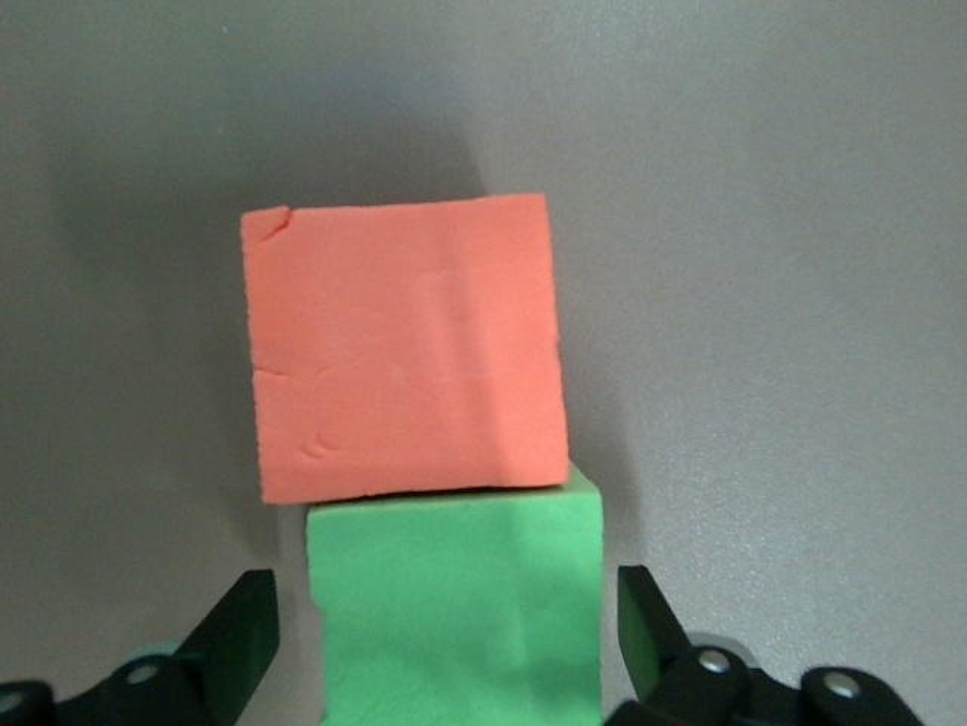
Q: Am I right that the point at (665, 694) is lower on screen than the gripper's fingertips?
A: Yes.
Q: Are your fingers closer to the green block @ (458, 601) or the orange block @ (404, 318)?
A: The green block.
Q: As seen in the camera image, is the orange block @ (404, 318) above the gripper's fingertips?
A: Yes.
